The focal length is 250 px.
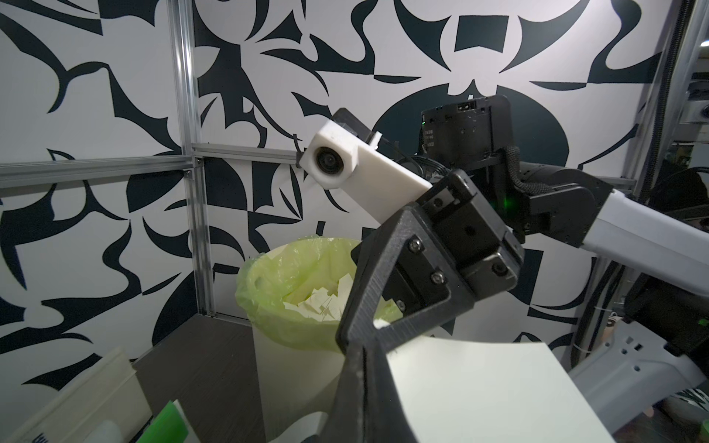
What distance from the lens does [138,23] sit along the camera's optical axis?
0.509 metres

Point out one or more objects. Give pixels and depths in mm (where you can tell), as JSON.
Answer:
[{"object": "sheet", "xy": [480, 383]}, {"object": "bin", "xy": [292, 299], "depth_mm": 459}]

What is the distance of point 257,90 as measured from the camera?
608mm

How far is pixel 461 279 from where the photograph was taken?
0.145 metres

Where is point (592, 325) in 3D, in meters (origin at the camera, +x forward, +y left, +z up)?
(0.555, -0.518, -0.237)

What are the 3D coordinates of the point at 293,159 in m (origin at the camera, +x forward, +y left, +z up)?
(0.610, 0.169, 0.125)

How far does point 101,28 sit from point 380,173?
63.5cm

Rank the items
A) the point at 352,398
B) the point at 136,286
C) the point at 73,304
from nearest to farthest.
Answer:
the point at 352,398 < the point at 73,304 < the point at 136,286

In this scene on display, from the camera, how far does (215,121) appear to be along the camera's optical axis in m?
0.647

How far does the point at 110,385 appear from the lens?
25.3 cm

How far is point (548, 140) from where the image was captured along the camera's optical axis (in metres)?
0.517

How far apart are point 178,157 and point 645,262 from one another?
0.844 metres

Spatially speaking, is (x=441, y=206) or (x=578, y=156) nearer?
(x=441, y=206)

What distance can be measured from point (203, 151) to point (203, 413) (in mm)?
553

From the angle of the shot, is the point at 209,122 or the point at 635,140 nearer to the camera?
the point at 635,140

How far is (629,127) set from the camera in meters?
0.487

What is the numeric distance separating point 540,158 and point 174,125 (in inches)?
33.80

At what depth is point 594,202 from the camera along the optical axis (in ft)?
0.744
